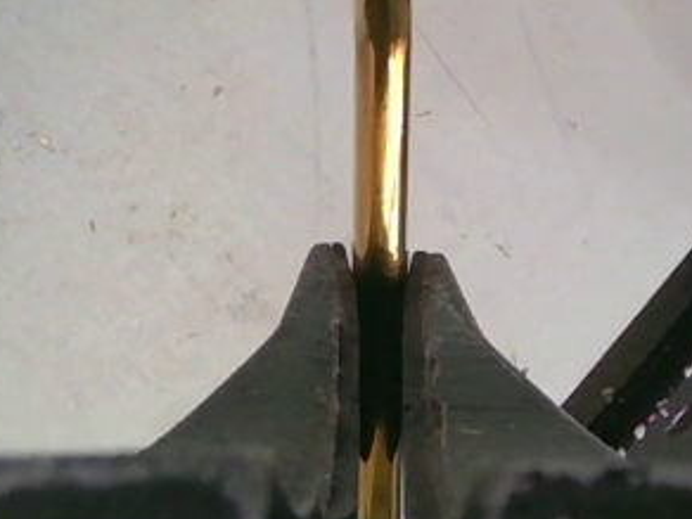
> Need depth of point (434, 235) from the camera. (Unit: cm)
36.6 centimetres
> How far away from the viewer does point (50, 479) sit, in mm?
35 millimetres
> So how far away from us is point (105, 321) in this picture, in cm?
32.4 centimetres
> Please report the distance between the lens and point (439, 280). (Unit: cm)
12.7 centimetres
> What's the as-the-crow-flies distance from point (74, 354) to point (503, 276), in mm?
152 millimetres
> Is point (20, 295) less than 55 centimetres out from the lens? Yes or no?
Yes
